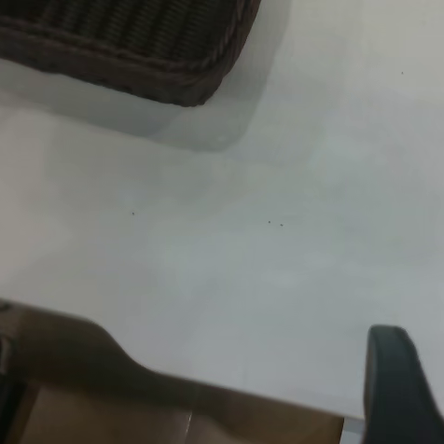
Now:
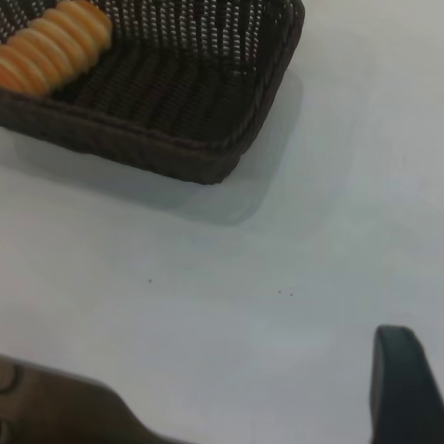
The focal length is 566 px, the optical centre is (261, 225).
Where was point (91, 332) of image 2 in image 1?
[75, 268]
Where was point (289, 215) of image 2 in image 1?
[278, 138]
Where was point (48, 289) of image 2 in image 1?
[27, 224]
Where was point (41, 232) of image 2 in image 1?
[14, 163]
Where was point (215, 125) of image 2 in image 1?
[194, 38]
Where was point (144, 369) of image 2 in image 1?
[131, 304]
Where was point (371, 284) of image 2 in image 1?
[364, 211]
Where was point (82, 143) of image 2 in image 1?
[49, 63]
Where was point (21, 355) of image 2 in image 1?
[4, 293]
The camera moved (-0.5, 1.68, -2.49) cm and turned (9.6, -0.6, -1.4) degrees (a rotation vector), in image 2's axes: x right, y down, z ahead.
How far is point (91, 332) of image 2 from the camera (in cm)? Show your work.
Same point in image 1: (75, 268)
Lens distortion: small
With the camera's turn undone = (75, 268) rotated by (-9.6, 0.6, 1.4) degrees = (75, 361)
Disparity in y = 361 − 332 = 29 px
Pixels from centre = 361 − 225 = 136 px
Depth = (focal length × move down − pixels from centre × move ahead) / disparity = (566 × 1.68 − 136 × (-2.49)) / 29 = (950.88 − (-338.64)) / 29 = 1289.52 / 29 = 44.5 cm
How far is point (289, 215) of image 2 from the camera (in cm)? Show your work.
Same point in image 1: (278, 138)
Lens distortion: small
With the camera's turn undone = (278, 138) rotated by (-9.6, 0.6, 1.4) degrees = (285, 234)
Disparity in y = 234 − 215 = 19 px
Pixels from centre = 234 − 225 = 9 px
Depth = (focal length × move down − pixels from centre × move ahead) / disparity = (566 × 1.68 − 9 × (-2.49)) / 19 = (950.88 − (-22.41)) / 19 = 973.29 / 19 = 51.2 cm
